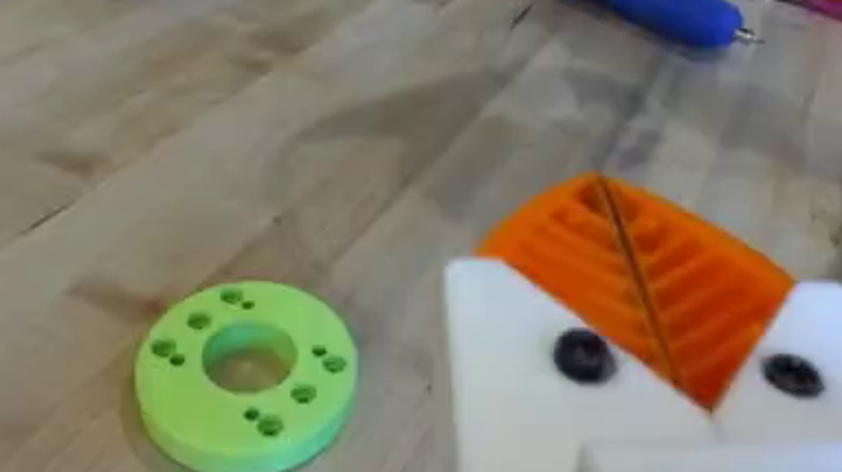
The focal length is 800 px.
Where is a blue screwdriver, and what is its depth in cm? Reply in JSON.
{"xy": [665, 5], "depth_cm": 64.6}
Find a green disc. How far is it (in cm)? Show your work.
Location: (245, 361)
Edge pixels: (137, 379), (355, 379)
Size in pixels = 355 − 137 = 218 px
Real size ≈ 8.5 cm
Depth = focal length × real size ÷ size in pixels = 800 × 8.5 ÷ 218 = 31.2 cm
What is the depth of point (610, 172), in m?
0.498
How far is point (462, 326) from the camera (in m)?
0.117
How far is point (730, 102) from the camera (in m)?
0.590
